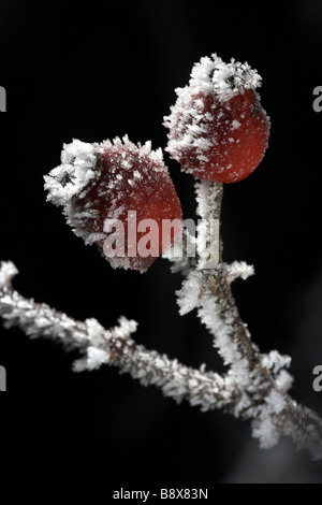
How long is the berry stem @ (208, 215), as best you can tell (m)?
0.010 metres
